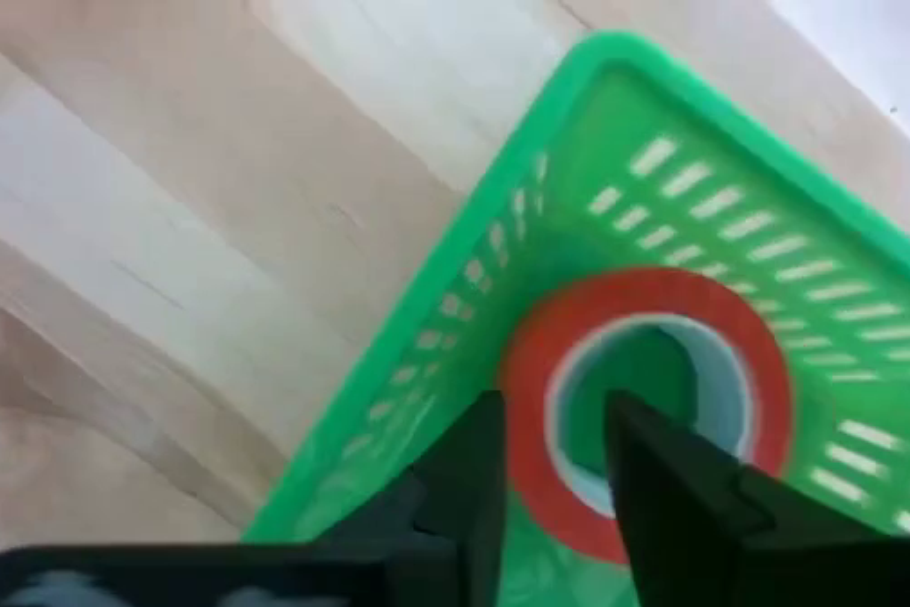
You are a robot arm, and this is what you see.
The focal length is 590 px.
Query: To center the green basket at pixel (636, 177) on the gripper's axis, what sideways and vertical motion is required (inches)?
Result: 0.5 inches right, 1.7 inches up
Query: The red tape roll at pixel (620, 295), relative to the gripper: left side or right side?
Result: right
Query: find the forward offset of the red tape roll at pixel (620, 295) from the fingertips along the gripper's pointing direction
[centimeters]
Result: 1.6 centimeters
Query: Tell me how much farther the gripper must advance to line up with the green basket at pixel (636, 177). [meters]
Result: 0.020 meters
